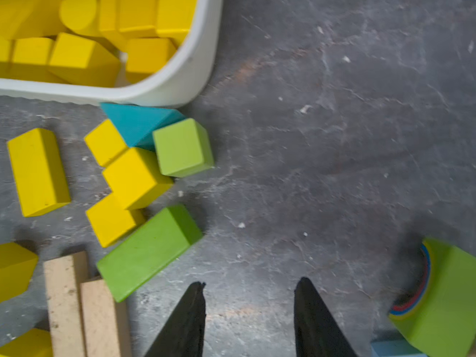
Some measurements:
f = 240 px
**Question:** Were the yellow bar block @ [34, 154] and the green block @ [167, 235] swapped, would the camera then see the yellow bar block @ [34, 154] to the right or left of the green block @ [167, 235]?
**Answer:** Right

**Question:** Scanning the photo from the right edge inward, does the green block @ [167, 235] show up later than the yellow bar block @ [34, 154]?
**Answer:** No

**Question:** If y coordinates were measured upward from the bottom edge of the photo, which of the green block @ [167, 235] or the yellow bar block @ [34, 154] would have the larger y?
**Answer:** The yellow bar block

